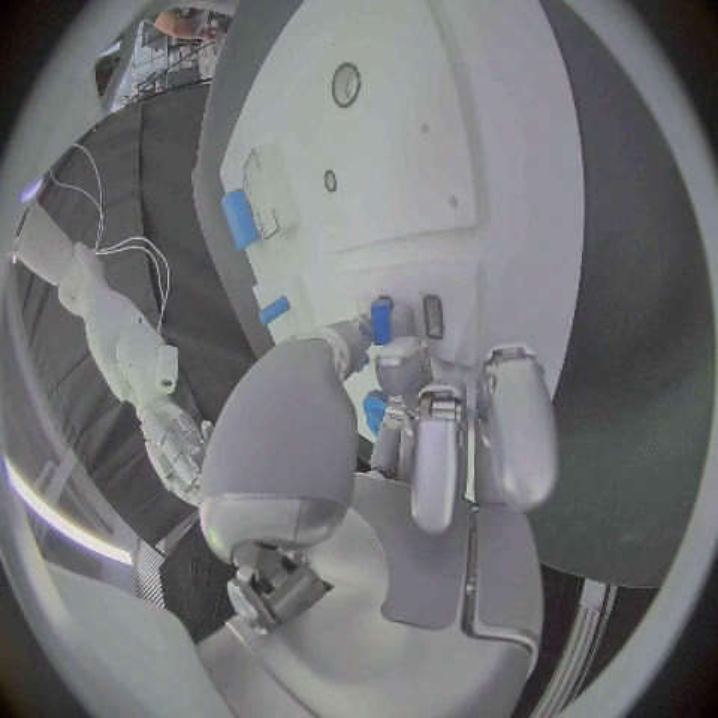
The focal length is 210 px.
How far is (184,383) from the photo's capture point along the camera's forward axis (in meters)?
0.868

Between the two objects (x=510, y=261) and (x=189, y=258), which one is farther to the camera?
(x=189, y=258)

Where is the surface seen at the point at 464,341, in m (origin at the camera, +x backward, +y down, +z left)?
(-0.111, -0.010, -0.060)

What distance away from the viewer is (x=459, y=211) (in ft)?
0.257

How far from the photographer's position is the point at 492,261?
85 millimetres

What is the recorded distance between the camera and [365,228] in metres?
0.118

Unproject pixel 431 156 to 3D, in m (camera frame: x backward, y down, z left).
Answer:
(-0.073, -0.077, -0.032)

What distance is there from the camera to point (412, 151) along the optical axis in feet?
0.253

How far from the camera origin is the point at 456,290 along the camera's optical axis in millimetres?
100

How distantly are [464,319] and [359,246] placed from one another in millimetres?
83

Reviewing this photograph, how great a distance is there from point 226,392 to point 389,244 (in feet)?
4.247

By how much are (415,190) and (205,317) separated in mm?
1175

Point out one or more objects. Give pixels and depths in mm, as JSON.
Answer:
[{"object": "small blue peg", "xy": [382, 317], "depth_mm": 128}]

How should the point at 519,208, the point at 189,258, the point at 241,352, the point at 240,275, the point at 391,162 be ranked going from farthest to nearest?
the point at 241,352, the point at 189,258, the point at 240,275, the point at 391,162, the point at 519,208

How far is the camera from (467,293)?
97 mm

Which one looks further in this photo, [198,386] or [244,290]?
[198,386]

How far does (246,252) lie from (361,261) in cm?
27.2

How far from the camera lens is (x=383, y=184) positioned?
3.76 inches
